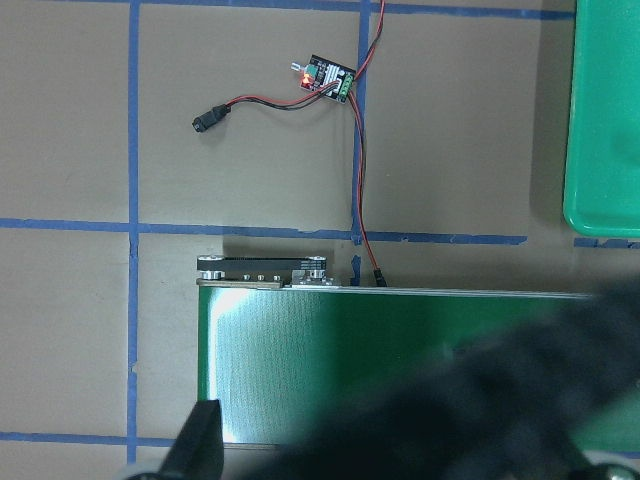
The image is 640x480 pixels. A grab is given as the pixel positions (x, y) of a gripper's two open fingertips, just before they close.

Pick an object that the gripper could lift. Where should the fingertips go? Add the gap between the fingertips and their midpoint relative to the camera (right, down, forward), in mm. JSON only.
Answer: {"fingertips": [[203, 104], [222, 133]], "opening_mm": 35, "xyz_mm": [-116, -129, 489]}

